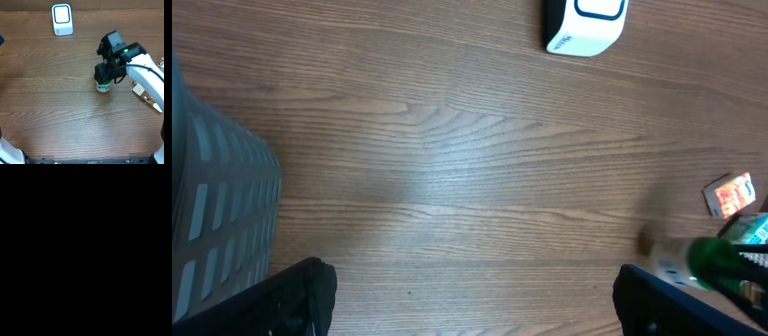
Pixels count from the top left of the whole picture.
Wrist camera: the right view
Give me the fingertip distance to the jar near (712, 256). Give it in centimeters.
Answer:
approx. 41.2 centimeters
